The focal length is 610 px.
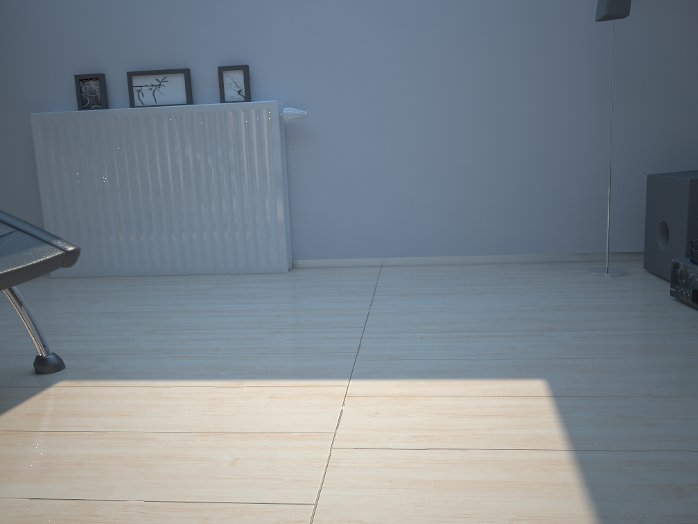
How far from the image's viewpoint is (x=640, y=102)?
9.02 feet

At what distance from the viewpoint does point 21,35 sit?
298 centimetres

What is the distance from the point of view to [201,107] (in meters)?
2.83

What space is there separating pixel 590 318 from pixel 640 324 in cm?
14

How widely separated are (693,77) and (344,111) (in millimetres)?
1555

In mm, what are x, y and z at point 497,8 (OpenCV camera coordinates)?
(662, -1131, 2742)

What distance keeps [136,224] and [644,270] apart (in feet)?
7.63

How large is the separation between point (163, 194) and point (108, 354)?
1293mm

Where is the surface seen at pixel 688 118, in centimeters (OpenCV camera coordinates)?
(152, -64, 274)

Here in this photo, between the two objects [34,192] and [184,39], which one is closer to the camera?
[184,39]

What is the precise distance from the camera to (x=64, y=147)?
2932mm

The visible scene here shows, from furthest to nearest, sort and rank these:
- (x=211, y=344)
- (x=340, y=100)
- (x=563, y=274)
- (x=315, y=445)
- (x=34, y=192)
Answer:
(x=34, y=192), (x=340, y=100), (x=563, y=274), (x=211, y=344), (x=315, y=445)

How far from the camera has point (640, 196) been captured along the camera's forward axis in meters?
2.82

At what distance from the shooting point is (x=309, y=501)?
98 centimetres

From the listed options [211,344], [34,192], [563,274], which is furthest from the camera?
[34,192]

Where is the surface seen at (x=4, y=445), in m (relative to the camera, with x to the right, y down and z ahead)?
(-0.69, 0.36, 1.23)

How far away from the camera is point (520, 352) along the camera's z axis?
1.65 meters

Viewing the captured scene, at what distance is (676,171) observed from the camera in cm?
279

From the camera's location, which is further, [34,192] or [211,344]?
[34,192]

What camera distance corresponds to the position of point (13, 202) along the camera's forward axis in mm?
3135

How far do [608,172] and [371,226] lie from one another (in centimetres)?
111

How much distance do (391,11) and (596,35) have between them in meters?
0.91

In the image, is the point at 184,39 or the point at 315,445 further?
the point at 184,39
